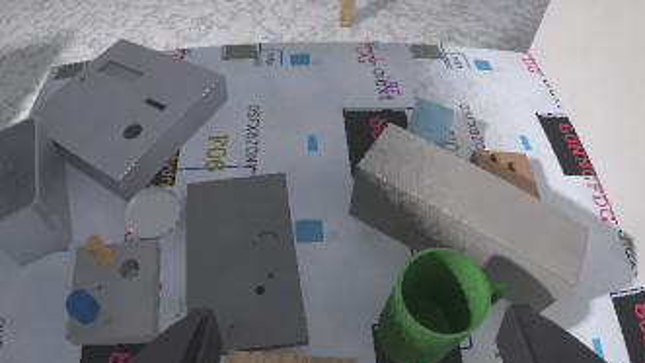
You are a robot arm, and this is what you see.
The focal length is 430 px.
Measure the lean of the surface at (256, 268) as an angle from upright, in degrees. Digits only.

90

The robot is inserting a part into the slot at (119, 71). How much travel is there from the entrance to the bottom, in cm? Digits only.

0.6

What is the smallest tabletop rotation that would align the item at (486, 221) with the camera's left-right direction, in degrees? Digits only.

32

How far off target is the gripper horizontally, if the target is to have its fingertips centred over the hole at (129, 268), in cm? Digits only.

23.7

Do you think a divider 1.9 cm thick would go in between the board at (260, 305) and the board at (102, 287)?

Yes

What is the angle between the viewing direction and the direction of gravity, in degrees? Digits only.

37

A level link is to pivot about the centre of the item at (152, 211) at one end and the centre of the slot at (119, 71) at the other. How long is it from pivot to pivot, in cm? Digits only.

22.6

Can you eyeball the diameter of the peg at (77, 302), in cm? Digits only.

2.8

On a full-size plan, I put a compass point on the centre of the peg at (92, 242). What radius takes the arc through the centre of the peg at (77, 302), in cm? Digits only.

5.8

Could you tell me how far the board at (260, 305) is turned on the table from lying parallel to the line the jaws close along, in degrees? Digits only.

80

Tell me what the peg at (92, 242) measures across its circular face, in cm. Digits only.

1.8

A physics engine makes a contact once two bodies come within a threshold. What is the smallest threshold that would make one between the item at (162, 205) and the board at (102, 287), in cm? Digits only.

0.8

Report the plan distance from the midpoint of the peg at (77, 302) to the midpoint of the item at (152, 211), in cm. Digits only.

13.0

